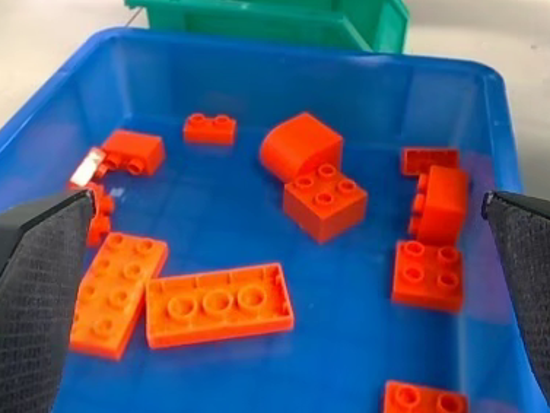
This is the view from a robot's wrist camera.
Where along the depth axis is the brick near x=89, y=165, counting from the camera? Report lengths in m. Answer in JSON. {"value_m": 0.301}
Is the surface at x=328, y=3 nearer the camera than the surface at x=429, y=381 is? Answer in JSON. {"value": false}
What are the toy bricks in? A blue plastic tray.
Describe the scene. A blue plastic tray holds a scattering of orange-red toy building bricks in several shapes, some lying on their sides or upside down. Dark gripper fingers show at the left and right edges. Part of a green container sits behind the tray on a pale surface.
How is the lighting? The scene is brightly lit, with the pale background looking washed out.
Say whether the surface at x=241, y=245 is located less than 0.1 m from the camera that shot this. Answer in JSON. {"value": false}
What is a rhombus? A rhombus is a flat four-sided shape whose sides are all the same length.
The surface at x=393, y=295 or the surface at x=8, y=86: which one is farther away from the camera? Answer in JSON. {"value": "surface at x=8, y=86"}
